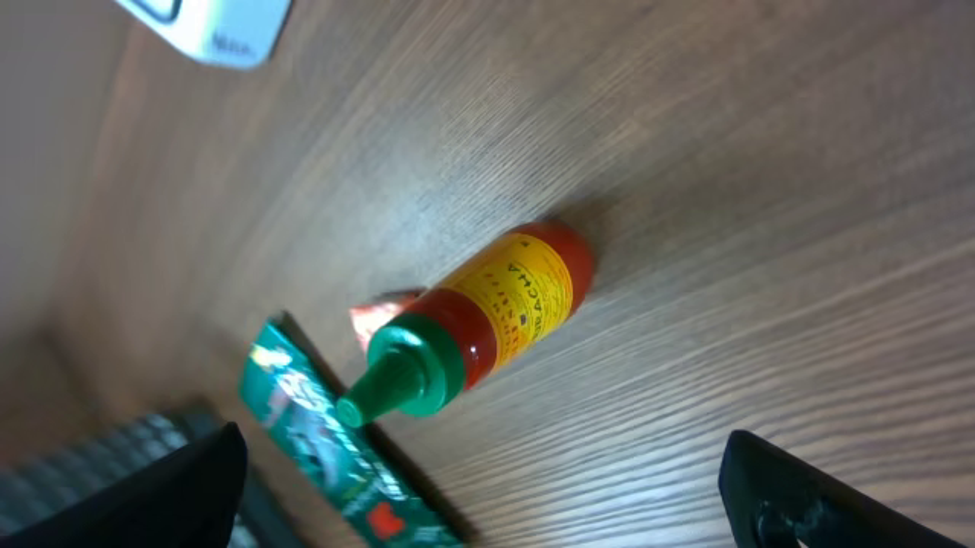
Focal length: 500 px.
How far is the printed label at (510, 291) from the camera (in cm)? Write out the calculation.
Real size ~ 5.1 cm
Edge pixels: (482, 253), (543, 336)
Apparent size = sqrt((543 - 482)**2 + (336 - 253)**2) = 103 px
Depth = focal length * real size / apparent size = 500 * 5.1 / 103 = 24.8 cm
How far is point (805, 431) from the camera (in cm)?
27.1
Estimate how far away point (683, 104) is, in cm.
25.4
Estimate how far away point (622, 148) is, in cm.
27.6
